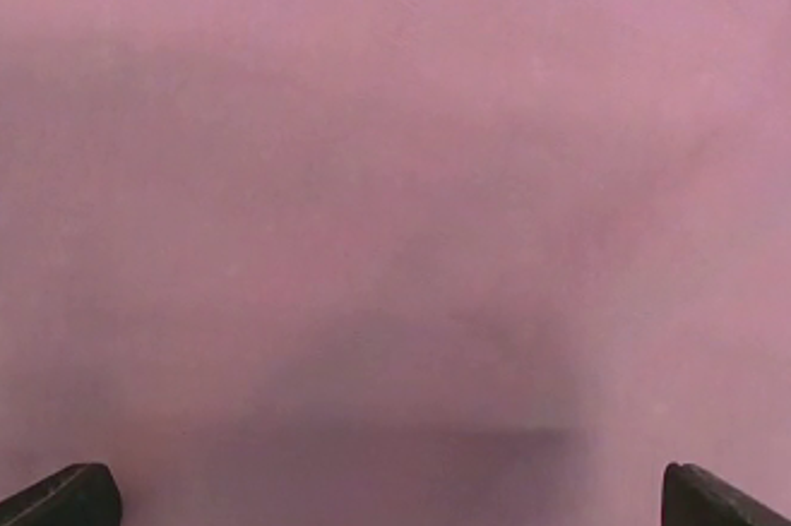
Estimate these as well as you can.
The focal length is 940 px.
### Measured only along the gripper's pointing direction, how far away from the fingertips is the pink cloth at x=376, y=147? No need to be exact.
~5 cm.

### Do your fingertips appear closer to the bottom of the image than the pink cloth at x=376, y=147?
Yes.

